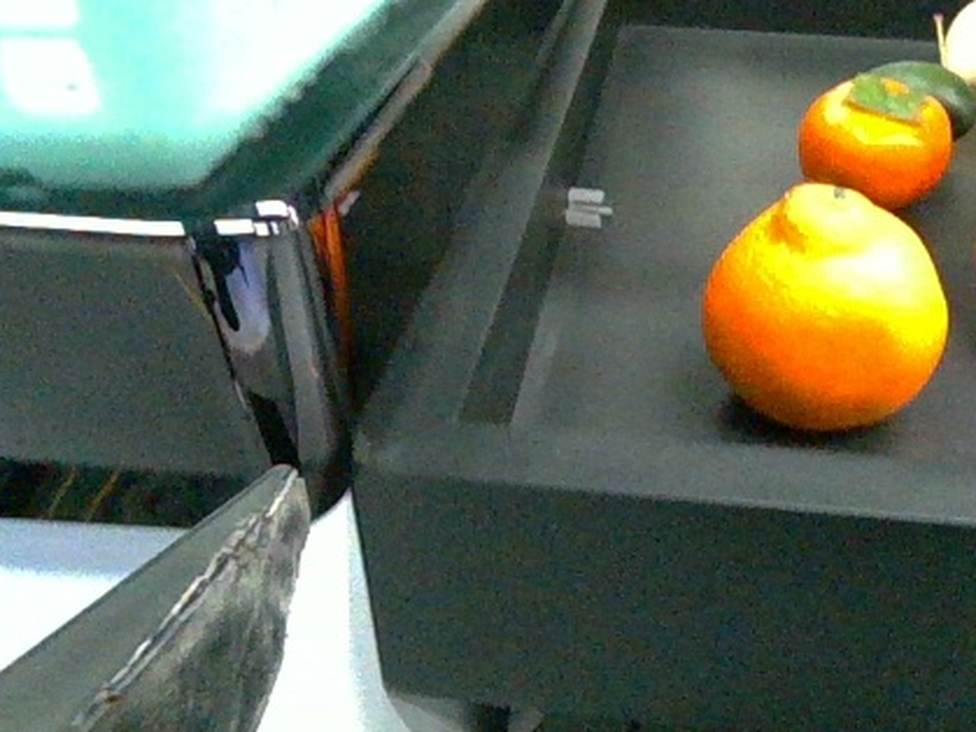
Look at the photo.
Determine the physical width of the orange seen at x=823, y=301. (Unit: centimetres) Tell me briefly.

Best guess: 8.7 centimetres.

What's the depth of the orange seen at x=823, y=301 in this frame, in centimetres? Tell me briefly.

The camera is 32.5 centimetres from the orange seen at x=823, y=301.

